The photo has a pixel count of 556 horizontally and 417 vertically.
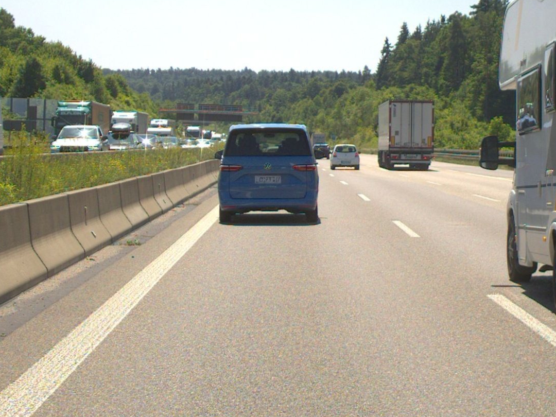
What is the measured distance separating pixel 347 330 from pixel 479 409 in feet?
13.4

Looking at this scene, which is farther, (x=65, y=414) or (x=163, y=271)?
(x=163, y=271)

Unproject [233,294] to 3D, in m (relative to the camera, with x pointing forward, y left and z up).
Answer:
(17.26, 0.44, -0.83)

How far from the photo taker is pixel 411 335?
44.9 ft

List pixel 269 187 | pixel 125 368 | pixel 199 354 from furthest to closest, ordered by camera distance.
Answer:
1. pixel 269 187
2. pixel 199 354
3. pixel 125 368

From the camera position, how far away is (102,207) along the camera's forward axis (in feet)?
81.4

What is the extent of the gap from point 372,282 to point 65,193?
4.68m

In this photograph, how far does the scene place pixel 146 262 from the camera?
21.5 metres

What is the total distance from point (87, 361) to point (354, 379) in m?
1.99

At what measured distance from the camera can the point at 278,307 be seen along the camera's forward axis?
16000 millimetres

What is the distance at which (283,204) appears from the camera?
3129cm

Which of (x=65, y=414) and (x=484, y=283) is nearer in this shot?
(x=65, y=414)

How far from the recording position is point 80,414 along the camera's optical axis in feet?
32.3

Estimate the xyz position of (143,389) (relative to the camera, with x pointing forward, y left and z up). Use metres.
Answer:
(10.74, 0.82, -1.09)

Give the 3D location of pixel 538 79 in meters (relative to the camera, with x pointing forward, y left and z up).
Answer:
(17.61, -2.60, 1.28)

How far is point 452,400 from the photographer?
33.9ft

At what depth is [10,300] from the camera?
16041 millimetres

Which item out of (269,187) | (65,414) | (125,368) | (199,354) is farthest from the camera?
(269,187)

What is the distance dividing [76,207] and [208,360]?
1040 cm

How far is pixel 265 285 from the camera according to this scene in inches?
714

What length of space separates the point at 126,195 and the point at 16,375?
56.5 feet

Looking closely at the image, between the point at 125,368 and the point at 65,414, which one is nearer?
the point at 65,414

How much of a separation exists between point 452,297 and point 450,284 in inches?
57.2
